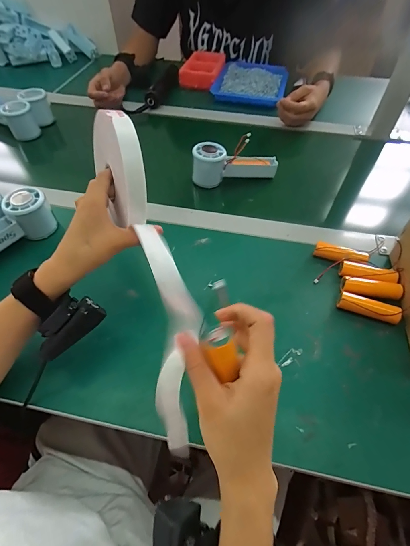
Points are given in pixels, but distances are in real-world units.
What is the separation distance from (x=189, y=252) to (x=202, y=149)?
0.621 ft

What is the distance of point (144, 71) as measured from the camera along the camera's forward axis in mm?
801

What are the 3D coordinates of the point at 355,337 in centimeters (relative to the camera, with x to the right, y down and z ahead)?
(18.5, 7.9, 36.3)

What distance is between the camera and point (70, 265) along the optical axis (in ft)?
0.970

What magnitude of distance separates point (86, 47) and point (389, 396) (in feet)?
3.846

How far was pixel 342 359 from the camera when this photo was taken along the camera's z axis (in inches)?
13.55

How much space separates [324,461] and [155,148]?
29.81 inches

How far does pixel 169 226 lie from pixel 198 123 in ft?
1.246

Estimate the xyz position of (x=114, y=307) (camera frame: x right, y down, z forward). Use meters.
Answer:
(-0.120, 0.046, 0.396)

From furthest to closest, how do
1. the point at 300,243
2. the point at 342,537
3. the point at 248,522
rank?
the point at 342,537, the point at 300,243, the point at 248,522

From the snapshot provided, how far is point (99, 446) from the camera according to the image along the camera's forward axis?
1.483ft

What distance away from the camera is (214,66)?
0.766m

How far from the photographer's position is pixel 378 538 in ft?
1.957

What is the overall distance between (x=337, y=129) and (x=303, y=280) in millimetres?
443

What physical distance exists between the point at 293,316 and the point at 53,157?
63.5 cm

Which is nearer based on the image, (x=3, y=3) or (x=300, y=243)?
(x=300, y=243)

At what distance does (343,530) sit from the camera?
23.97 inches

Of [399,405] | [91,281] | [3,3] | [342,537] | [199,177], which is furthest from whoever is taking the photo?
[3,3]

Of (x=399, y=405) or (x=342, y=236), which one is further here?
(x=342, y=236)

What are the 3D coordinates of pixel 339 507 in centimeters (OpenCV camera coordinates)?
(28.9, 50.3, 62.4)

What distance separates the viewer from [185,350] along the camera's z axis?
0.681 ft

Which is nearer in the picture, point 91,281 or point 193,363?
point 193,363

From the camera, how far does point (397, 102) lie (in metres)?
0.590
